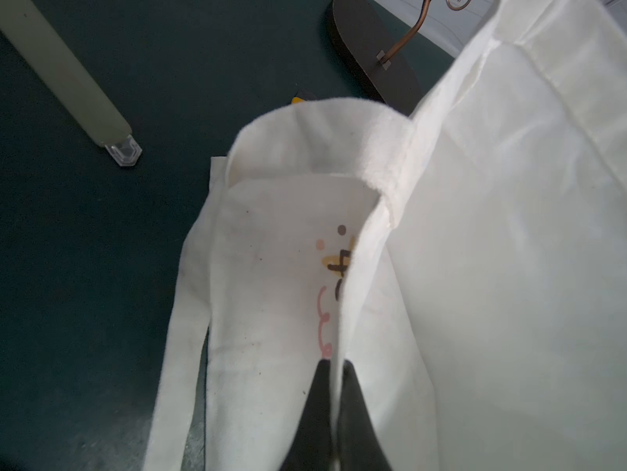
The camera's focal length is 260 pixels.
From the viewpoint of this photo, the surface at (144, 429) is 206 millimetres away.
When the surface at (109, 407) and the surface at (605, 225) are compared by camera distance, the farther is the surface at (109, 407).
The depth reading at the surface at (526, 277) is 157 millimetres.
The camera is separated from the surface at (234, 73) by 283 millimetres.
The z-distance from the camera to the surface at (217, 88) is 271 millimetres.
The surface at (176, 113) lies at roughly 248 millimetres from the camera.
